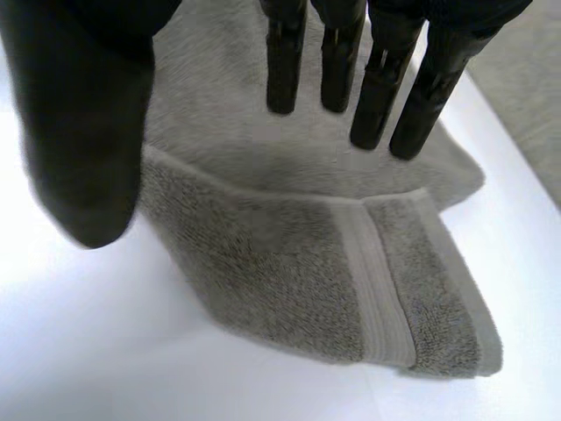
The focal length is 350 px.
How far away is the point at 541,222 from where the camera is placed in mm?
523

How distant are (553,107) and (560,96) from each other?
1.8cm

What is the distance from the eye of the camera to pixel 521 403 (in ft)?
1.097

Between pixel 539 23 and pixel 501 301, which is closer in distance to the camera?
pixel 501 301

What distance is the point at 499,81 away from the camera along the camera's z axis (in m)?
0.641

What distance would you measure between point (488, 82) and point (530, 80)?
0.070 m

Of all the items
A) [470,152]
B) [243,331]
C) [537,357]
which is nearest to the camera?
[243,331]

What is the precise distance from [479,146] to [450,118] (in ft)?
0.211

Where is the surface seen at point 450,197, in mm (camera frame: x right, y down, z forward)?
(221, -13, 440)

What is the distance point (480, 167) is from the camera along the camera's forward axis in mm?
511

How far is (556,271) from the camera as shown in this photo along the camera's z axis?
47.5 cm

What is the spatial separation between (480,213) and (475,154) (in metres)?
0.116

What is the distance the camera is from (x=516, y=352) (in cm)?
36.6

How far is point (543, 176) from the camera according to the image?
23.33 inches

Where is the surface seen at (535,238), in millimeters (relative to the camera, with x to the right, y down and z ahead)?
(371, 44, 492)

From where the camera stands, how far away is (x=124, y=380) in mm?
218

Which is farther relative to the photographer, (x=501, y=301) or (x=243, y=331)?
(x=501, y=301)

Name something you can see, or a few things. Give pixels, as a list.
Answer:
- towel (350, 280)
